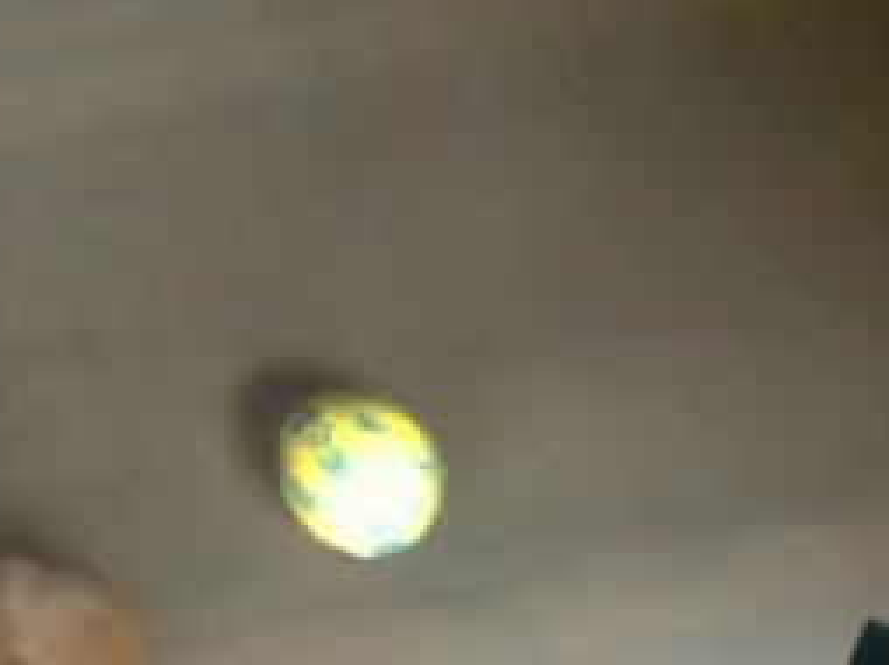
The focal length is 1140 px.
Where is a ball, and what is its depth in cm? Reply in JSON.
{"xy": [362, 470], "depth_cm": 46.7}
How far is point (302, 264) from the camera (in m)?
0.564
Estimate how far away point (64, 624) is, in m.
0.442
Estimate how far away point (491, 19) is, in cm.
61.5
